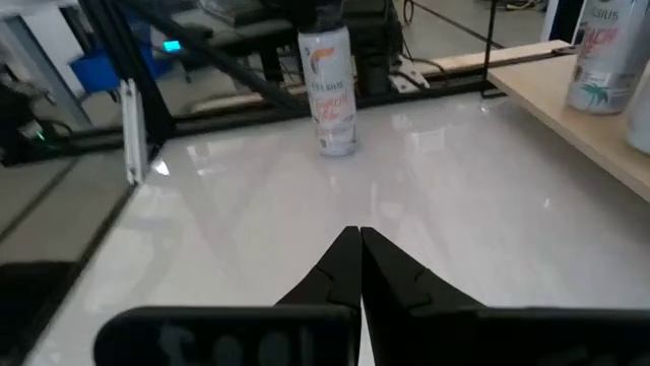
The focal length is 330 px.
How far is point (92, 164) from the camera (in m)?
0.530
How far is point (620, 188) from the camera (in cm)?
32.4
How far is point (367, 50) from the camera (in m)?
0.506
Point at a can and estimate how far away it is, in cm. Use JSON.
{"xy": [326, 56], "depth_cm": 35.4}
